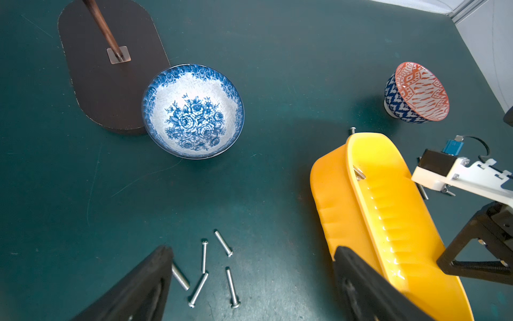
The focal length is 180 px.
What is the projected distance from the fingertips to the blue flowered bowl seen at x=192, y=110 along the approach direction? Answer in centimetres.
about 19.2 centimetres
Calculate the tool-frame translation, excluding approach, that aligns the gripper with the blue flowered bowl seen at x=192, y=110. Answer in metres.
0.087 metres left, 0.026 metres up
